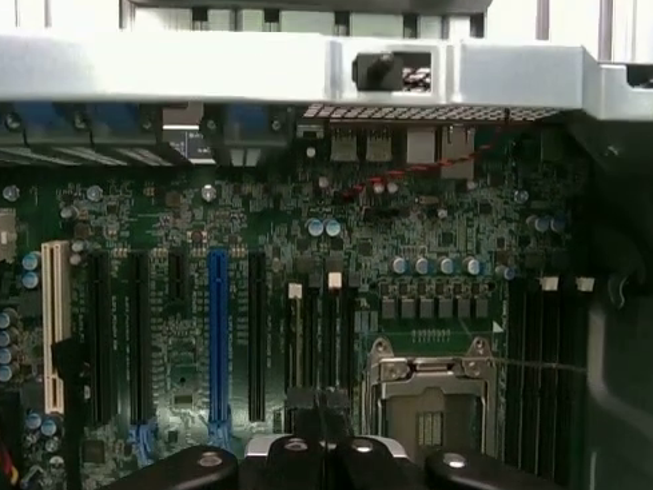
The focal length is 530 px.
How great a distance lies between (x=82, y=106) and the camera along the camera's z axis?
149 mm

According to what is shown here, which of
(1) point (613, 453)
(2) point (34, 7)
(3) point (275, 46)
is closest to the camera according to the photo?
(3) point (275, 46)

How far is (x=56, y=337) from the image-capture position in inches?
9.86

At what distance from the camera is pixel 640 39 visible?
12.74 inches

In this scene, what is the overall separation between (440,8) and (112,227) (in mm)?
218

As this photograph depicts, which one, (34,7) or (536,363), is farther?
(536,363)

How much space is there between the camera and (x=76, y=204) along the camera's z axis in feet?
0.86

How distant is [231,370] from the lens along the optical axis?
0.28 m

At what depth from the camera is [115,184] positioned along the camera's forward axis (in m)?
0.26

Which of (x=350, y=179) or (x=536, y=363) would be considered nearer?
(x=350, y=179)

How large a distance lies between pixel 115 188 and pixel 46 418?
0.12 m

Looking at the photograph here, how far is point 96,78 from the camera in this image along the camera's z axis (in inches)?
4.68

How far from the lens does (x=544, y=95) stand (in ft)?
0.45

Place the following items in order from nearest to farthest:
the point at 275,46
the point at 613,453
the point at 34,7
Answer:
the point at 275,46 < the point at 34,7 < the point at 613,453

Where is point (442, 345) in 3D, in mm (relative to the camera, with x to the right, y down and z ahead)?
(64, 55, 297)

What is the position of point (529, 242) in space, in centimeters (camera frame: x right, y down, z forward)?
(11.2, -0.2, 30.1)

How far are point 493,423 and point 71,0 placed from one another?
0.33 m

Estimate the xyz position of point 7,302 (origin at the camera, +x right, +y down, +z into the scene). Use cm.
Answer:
(-16.5, 3.0, 25.9)

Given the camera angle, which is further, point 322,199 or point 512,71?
point 322,199

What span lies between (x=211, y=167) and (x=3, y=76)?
6.14 inches

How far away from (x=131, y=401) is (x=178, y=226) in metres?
0.10

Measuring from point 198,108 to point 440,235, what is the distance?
169 millimetres

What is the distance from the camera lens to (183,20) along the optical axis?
11.04 inches
